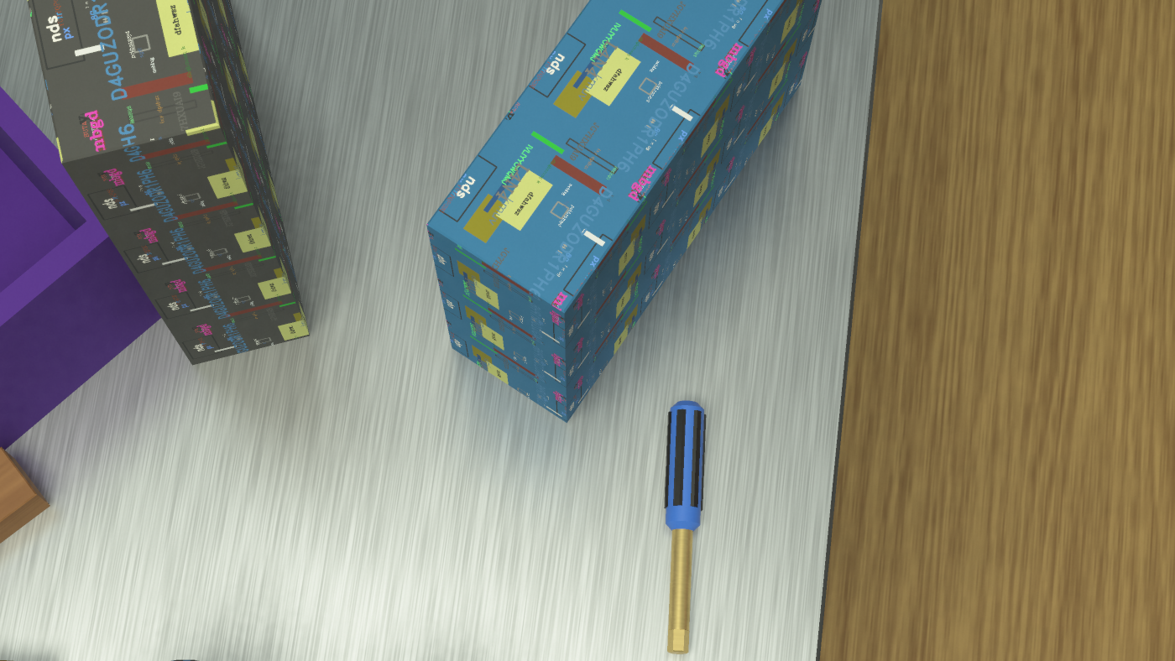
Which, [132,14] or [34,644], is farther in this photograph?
[34,644]

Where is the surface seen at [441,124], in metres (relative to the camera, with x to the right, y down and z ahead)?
(-0.070, -0.099, 1.056)

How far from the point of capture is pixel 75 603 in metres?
0.99

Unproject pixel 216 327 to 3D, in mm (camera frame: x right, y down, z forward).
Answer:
(-165, -1, 978)

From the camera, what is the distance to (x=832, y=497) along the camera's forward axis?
1.01 m

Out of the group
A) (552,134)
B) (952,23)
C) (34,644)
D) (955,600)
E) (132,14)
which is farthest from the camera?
(952,23)

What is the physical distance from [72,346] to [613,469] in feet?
0.82

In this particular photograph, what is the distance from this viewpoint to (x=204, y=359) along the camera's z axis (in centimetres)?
101.8

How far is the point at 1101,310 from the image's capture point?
1.94 metres

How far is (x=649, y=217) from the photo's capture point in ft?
2.92

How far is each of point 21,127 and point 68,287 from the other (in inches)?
2.78

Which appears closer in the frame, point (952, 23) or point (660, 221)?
point (660, 221)

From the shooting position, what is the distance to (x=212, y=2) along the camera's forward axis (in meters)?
0.92

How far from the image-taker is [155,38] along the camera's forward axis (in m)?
0.78

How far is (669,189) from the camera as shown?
0.90m

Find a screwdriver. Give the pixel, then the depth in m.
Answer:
[683, 511], 0.987 m

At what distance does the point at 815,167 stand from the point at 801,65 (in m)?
0.05

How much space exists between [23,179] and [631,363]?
0.991 ft
